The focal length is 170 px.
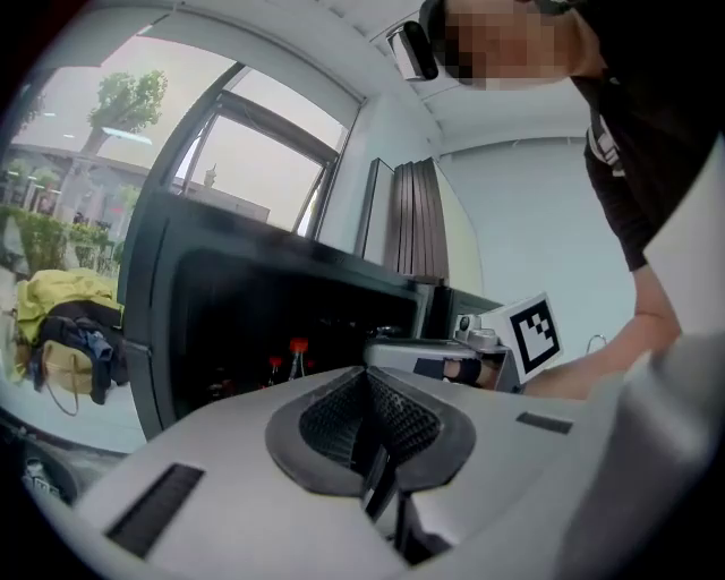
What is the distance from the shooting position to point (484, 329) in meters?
0.153

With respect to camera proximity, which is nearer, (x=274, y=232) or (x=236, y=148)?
(x=274, y=232)

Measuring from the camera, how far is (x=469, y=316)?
17.8 centimetres

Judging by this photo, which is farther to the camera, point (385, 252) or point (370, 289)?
point (385, 252)

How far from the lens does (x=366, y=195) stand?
859 millimetres

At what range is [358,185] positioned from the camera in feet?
2.779

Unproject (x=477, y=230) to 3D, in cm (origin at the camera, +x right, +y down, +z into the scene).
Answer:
(100.7, -49.1, 129.5)

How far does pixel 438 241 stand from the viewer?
64.6 centimetres

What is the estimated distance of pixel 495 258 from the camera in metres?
1.170

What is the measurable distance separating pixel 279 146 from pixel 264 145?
0.094 m

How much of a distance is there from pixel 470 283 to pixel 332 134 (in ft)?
4.545

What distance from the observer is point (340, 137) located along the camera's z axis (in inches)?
40.95

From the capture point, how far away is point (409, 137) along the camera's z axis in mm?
1150

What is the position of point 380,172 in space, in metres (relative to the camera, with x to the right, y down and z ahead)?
(0.099, -0.645, 0.861)

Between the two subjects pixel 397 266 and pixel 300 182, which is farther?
pixel 300 182

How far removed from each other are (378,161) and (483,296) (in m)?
1.180

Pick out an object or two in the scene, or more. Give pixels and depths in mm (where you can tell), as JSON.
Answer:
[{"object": "fridge", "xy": [204, 298]}, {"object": "soda bottle", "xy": [298, 358], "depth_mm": 248}]

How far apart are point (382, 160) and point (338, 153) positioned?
0.335 metres
